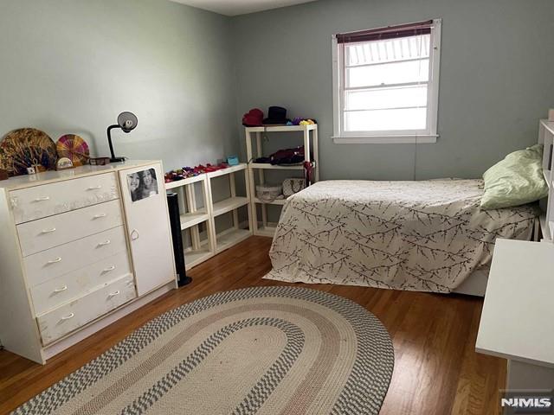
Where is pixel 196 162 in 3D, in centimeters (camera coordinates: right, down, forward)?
(-79, -45, 408)

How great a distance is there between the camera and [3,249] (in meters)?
2.28

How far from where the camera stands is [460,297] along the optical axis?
2.91 metres

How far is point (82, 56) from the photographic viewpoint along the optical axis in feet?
9.64

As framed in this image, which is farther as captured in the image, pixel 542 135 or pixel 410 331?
pixel 542 135

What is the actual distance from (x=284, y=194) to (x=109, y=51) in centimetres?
207

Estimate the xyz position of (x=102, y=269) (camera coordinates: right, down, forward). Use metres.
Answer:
(-1.13, 0.40, 2.67)

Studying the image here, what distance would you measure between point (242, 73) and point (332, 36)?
42.4 inches

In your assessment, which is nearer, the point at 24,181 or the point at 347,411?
the point at 347,411

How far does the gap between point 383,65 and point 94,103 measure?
2525 mm

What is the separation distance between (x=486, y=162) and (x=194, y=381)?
9.77 ft

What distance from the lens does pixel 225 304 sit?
115 inches

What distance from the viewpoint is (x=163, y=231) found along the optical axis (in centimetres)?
312

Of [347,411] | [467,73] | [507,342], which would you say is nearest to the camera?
[507,342]

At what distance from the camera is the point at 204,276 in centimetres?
352

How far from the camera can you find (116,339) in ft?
8.50

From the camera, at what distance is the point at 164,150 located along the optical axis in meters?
3.69

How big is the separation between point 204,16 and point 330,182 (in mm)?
2052

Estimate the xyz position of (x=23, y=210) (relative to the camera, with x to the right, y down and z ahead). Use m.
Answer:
(-1.37, 0.02, 2.22)

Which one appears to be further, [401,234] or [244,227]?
[244,227]

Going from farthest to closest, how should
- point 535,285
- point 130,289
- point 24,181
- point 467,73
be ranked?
1. point 467,73
2. point 130,289
3. point 24,181
4. point 535,285

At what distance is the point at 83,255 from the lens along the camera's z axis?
2.54 meters

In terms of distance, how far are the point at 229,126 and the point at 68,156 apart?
197 cm
